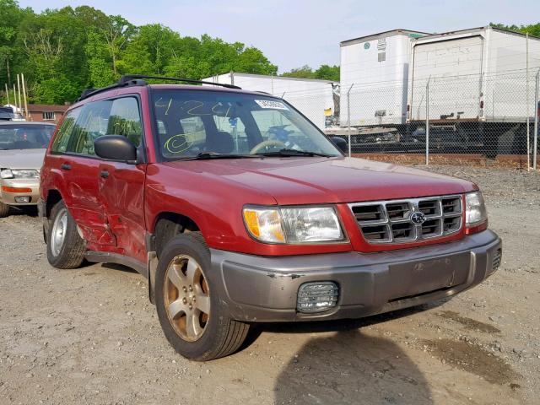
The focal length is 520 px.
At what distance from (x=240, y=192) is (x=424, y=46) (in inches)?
630

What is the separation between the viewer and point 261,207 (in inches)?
106

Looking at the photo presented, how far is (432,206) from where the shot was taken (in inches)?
121

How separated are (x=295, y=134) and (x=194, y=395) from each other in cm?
231

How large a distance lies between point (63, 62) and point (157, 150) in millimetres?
79882

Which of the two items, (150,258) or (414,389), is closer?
(414,389)

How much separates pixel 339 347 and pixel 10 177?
21.8 feet

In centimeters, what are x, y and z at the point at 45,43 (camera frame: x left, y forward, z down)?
(3425, 7875, -2423)

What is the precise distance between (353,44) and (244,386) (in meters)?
18.9

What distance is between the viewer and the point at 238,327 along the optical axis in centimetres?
294

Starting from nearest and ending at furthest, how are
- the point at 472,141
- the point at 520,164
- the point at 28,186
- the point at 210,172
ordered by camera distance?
the point at 210,172
the point at 28,186
the point at 520,164
the point at 472,141

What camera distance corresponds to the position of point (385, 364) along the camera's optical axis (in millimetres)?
3113

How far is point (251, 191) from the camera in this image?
274 centimetres

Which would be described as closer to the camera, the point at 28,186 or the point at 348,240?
the point at 348,240

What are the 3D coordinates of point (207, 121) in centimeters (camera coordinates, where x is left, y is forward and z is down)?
(47, 392, -62)

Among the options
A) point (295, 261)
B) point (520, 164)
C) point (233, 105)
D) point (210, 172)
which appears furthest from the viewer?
point (520, 164)

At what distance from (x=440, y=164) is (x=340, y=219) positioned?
508 inches

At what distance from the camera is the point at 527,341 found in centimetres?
342

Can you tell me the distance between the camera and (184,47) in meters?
77.7

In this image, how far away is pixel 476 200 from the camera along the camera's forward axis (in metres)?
3.40

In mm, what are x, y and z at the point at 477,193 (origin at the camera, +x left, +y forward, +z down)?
(-1392, 3461, -59)

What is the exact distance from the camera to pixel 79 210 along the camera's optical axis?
4551mm
